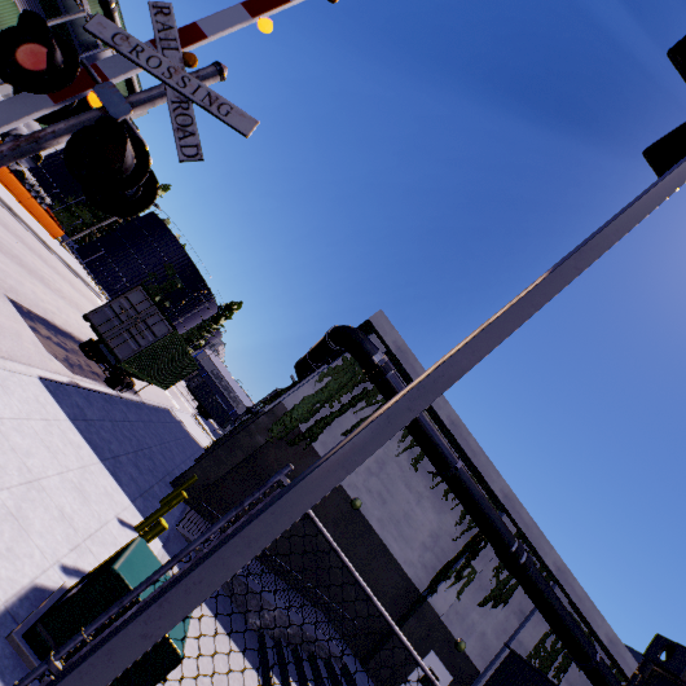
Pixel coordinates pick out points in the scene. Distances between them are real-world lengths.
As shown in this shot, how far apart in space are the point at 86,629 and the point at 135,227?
228 feet

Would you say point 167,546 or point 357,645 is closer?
point 167,546

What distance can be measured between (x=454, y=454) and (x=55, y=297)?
20.9 m

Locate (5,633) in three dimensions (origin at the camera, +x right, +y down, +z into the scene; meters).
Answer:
(-3.39, 2.94, 4.30)

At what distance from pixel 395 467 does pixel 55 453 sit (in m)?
12.9

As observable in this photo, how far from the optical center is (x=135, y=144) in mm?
4335

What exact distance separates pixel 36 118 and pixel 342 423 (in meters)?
14.7

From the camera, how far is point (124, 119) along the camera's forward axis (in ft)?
14.6

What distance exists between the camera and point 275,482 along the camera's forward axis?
287cm

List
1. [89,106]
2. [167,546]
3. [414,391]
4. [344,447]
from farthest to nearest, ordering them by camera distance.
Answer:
[167,546] > [89,106] > [414,391] > [344,447]

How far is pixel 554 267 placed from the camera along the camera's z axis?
3.54 metres

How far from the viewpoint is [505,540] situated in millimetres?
16770

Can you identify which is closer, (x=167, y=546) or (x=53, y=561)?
(x=53, y=561)

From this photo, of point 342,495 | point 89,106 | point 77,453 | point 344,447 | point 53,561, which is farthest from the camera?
point 342,495

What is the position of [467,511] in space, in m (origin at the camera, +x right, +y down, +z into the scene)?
(5.29, 7.12, 17.13)

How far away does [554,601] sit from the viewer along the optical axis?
16.8 m

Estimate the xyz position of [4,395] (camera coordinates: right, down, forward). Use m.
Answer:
(-6.28, 0.99, 7.97)

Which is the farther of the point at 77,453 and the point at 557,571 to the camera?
the point at 557,571

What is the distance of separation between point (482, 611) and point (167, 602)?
63.5 feet

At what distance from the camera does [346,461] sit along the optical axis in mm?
2712

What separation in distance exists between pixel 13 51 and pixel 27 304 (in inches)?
551

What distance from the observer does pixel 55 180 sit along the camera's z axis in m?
61.2

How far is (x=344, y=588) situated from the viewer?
16.4 metres
